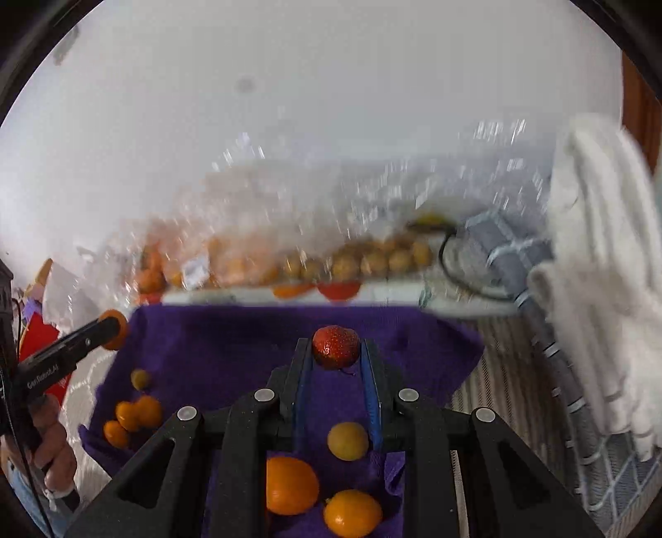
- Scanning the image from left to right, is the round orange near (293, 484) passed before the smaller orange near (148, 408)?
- No
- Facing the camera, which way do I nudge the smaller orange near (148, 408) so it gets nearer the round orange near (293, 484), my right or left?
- Left
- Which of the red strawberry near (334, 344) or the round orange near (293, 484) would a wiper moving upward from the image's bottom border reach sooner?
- The round orange
